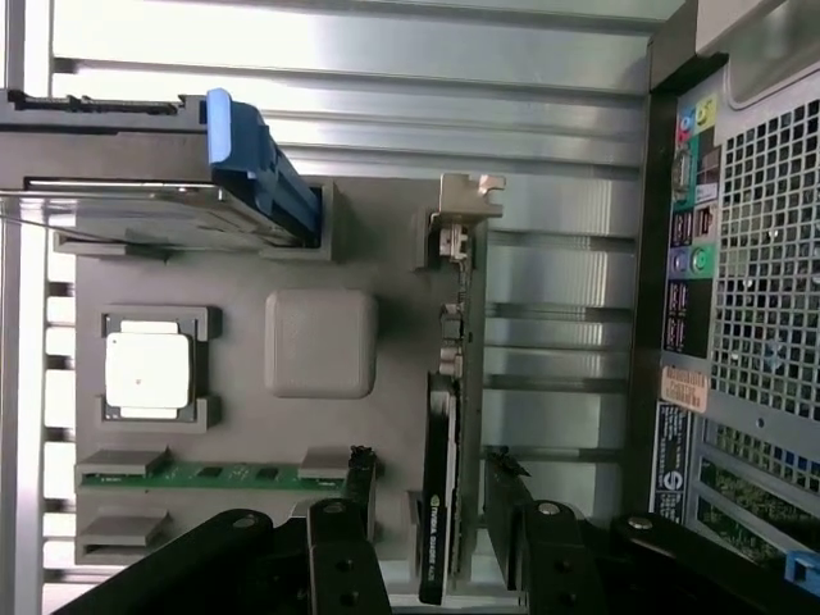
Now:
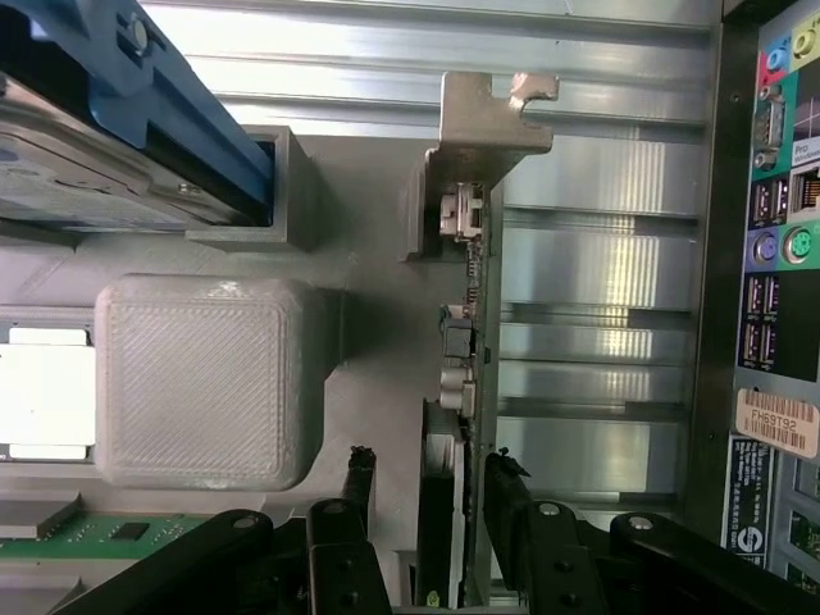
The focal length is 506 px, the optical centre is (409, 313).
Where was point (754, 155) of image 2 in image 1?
[673, 192]
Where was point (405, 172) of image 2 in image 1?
[413, 204]
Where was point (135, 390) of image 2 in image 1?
[289, 345]
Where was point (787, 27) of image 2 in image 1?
[693, 101]
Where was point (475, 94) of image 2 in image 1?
[460, 185]
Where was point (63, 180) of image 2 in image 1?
[205, 226]
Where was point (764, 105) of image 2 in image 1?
[679, 156]
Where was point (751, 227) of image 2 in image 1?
[672, 246]
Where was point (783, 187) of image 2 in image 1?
[691, 218]
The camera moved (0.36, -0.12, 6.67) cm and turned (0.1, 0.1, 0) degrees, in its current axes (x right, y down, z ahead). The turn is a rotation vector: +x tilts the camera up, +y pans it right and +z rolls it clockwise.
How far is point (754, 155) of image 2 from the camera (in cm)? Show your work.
Match in image 1: (673, 192)
Lens distortion: small
Without the rotation = (673, 192) rotated by (-0.1, -0.1, 0) degrees = (672, 193)
Shift in x = 672 - 754 = -82 px
Pixels from centre = 672 - 409 = 263 px
Depth = (focal length * move right - pixels from centre * move ahead) / shift = (506 * 0.36 - 263 * 6.67) / (-82) = (182.16 - 1754.21) / (-82) = -1572.05 / (-82) = 19.2 cm
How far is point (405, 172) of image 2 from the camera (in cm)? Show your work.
Match in image 1: (413, 204)
Lens distortion: small
Without the rotation = (413, 204) rotated by (-0.1, -0.1, 0) degrees = (412, 205)
Shift in y = 205 - 172 = 33 px
Pixels from centre = 205 - 313 = -108 px
Depth = (focal length * move down - pixels from centre * move ahead) / shift = (506 * (-0.12) - (-108) * 6.67) / 33 = (-60.72 - (-720.36)) / 33 = 659.64 / 33 = 20.0 cm
